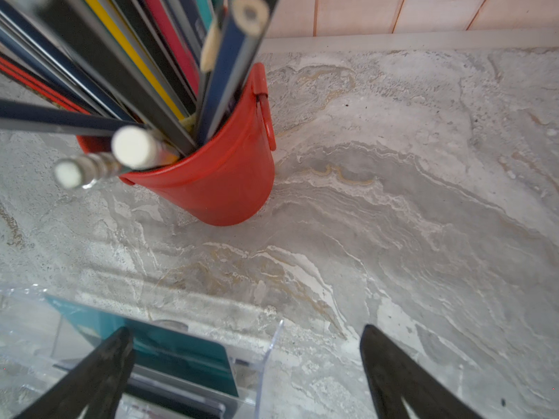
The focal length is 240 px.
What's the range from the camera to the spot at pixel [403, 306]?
~180 mm
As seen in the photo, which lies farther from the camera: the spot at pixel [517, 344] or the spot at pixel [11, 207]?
the spot at pixel [11, 207]
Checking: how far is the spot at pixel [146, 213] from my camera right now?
~213 mm
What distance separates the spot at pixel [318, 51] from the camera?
~240 mm
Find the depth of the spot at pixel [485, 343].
~172 mm
